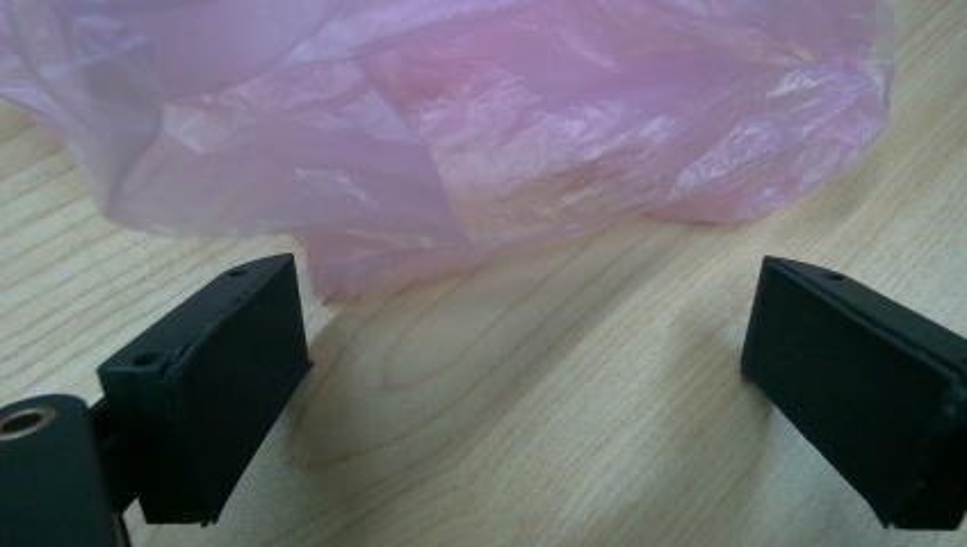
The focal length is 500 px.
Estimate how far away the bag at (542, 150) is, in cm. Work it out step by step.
Physical span ≈ 16.9 cm
Edge pixels: (69, 150), (860, 150)
Span in the image = 860 - 69 = 791 px
Depth = focal length · physical span / span in the image = 500 · 16.9 / 791 = 10.7 cm
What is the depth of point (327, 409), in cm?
9.7
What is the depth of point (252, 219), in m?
0.10
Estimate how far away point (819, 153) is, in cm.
10.9
